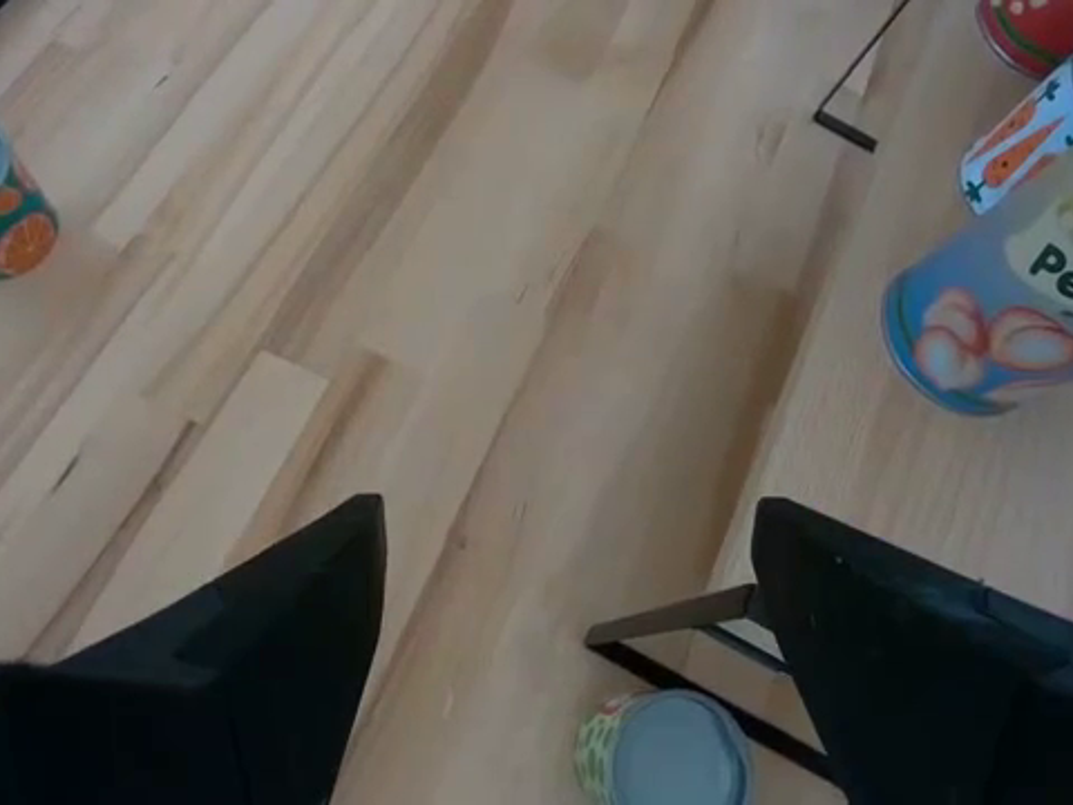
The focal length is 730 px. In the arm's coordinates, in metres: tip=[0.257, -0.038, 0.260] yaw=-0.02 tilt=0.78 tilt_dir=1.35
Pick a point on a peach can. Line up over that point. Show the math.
Peach can: pixel (1047, 267)
Spot straight below the gripper: (431, 666)
Offset right in the image ≈ 0.158 m
Offset up in the image ≈ 0.095 m
Image right, in the arm's axes = (cos(yaw), sin(yaw)) = (cos(-0.02), sin(-0.02)) = (1.000, -0.020)
Image up, in the arm's axes = (-sin(yaw), cos(yaw)) = (0.020, 1.000)
Move = offset right · image right + offset up · image up = 0.158 · (1.000, -0.020) + 0.095 · (0.020, 1.000) = (0.160, 0.092) m
Target = tip + move = (0.257, -0.038) + (0.160, 0.092) = (0.417, 0.054) m
Length of the move = √(0.160² + 0.092²) = 0.185 m
Lined up to begin with (within 0.02 m)? 0.185 ≥ 0.02, so no
